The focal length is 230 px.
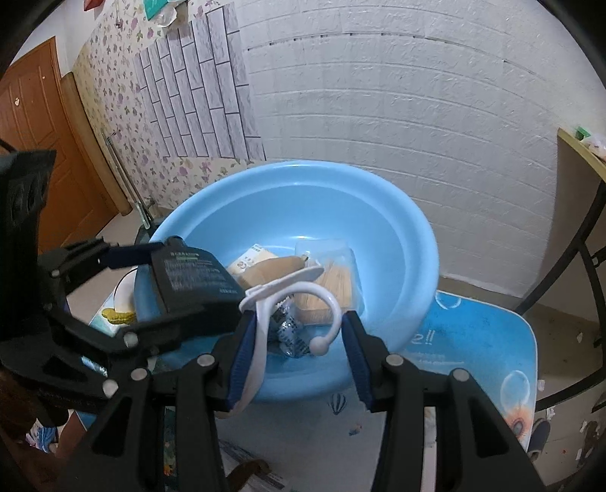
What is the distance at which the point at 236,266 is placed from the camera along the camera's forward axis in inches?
10.11

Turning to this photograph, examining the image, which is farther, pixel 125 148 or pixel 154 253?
pixel 125 148

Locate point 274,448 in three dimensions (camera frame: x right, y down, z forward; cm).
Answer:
(-2.1, 15.9, 14.2)

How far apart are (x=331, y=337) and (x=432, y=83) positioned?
0.580 metres

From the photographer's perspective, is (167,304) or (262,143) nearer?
(167,304)

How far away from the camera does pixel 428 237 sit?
156 millimetres

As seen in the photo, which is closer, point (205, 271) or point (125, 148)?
point (205, 271)

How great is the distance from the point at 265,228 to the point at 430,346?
23.3 centimetres

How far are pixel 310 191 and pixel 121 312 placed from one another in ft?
0.835

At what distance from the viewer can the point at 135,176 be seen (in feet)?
4.151

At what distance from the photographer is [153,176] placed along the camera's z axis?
115.6 cm

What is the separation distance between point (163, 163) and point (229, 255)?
3.593ft

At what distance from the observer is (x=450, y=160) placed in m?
0.479

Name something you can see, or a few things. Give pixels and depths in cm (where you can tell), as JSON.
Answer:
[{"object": "printed blue cover", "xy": [477, 341], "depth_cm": 17.8}, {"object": "brown wooden door", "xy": [69, 164]}]

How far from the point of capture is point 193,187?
3.473 ft

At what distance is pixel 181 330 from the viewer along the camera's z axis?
0.331 feet

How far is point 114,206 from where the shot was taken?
1.606m

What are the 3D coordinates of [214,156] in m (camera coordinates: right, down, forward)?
(-0.353, -0.405, 0.845)
